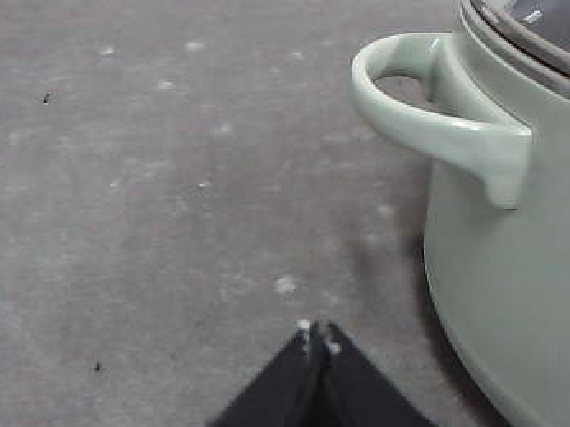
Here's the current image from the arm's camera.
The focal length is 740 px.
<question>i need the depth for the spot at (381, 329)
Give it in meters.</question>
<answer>approximately 0.303 m</answer>
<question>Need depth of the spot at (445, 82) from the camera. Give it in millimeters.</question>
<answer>approximately 230 mm</answer>
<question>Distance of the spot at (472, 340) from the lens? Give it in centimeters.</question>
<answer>approximately 25.0 cm</answer>
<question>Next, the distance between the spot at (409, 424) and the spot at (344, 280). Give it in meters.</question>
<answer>approximately 0.237 m</answer>
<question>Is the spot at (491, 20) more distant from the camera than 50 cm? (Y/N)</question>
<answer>N</answer>
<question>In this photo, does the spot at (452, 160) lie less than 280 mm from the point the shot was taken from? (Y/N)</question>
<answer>Y</answer>
